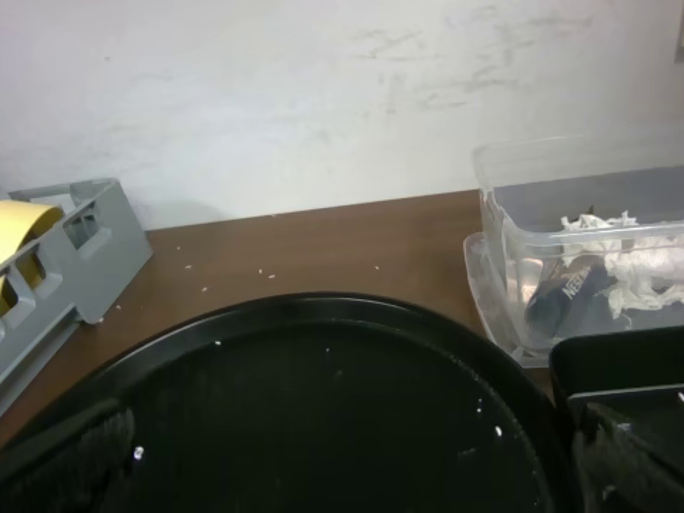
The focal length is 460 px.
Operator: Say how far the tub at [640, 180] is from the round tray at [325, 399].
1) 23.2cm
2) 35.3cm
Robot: 2
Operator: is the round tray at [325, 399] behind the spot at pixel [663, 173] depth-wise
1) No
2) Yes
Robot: 1
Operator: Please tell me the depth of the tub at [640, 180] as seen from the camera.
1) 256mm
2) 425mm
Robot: 2
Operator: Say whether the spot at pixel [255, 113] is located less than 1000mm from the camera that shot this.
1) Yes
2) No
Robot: 1
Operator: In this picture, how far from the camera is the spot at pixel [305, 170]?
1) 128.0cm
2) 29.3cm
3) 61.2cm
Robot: 3
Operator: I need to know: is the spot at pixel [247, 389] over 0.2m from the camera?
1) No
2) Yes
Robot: 2
